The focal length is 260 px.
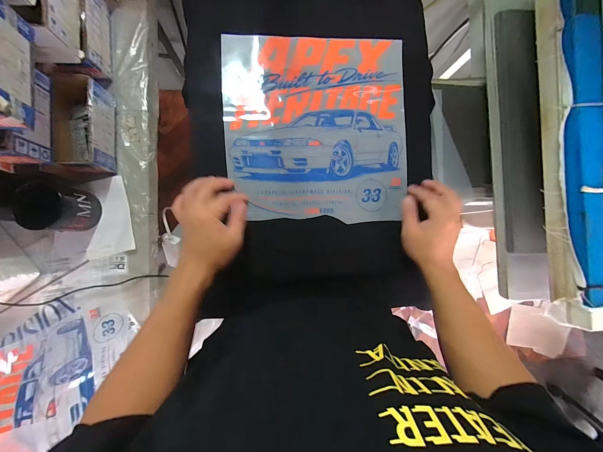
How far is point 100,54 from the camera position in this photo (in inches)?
19.86

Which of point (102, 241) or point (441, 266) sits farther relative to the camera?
point (102, 241)

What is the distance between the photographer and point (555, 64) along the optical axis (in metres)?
0.377

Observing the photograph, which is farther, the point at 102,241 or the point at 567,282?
the point at 102,241

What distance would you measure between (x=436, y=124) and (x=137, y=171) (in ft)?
2.035

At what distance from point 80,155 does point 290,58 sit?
0.450m

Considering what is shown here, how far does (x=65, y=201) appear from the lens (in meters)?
0.445

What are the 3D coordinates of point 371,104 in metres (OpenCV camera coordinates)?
(0.121, -0.209, 0.452)

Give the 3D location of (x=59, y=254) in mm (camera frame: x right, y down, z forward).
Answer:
(-479, 56, 522)

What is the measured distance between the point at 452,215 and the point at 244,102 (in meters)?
0.368

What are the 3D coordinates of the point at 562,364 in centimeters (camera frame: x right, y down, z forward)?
(139.8, 74.2, 140.9)

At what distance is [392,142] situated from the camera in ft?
1.483

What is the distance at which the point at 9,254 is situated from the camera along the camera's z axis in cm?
48.8

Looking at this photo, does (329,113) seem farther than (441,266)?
Yes

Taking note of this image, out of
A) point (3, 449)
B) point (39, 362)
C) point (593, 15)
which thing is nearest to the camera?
point (593, 15)

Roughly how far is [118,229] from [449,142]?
0.697 meters

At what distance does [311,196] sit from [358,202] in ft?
0.267

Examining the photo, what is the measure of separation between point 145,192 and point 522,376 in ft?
2.200

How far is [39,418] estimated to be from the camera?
41.4 centimetres

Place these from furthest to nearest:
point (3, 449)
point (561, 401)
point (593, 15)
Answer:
point (561, 401), point (3, 449), point (593, 15)

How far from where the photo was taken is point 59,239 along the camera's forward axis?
20.39 inches

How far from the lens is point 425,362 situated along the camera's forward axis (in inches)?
11.02

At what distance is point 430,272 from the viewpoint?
0.391m
